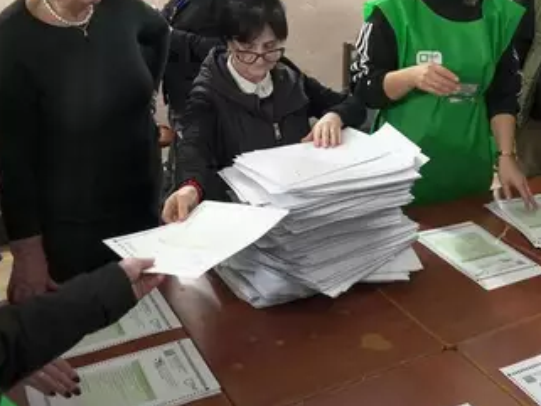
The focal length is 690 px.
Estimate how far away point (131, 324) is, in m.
1.26
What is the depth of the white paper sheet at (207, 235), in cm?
118.4
